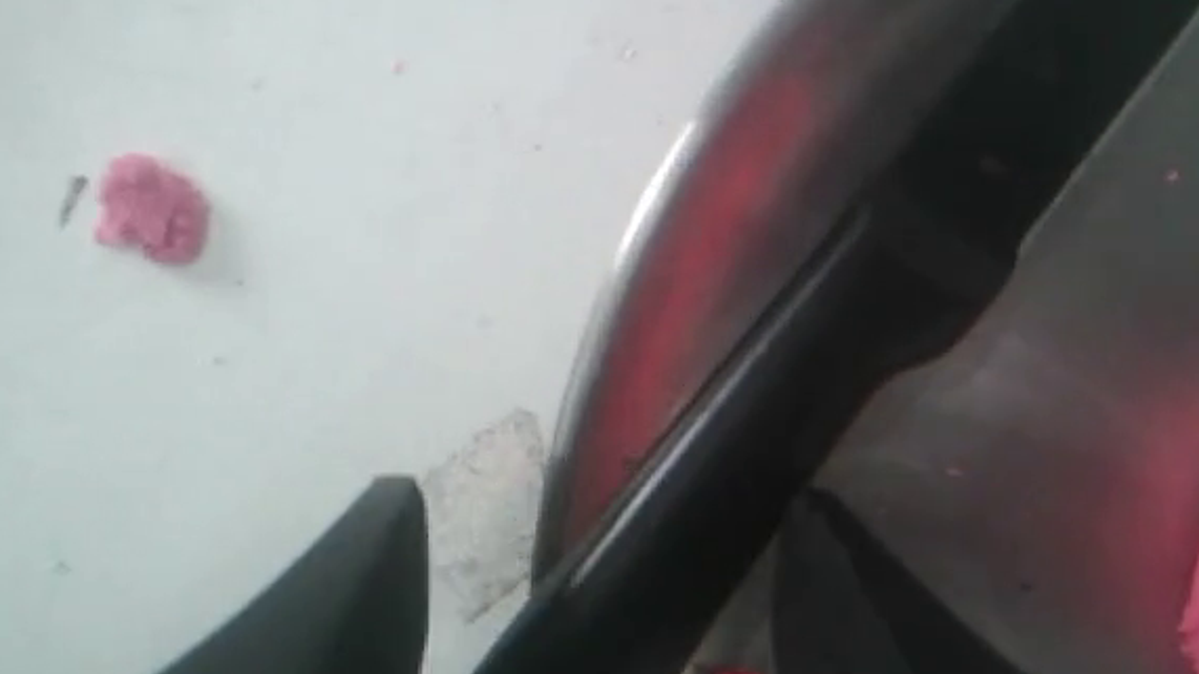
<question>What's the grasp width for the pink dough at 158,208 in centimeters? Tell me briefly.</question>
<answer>I'd say 1.7 cm.</answer>
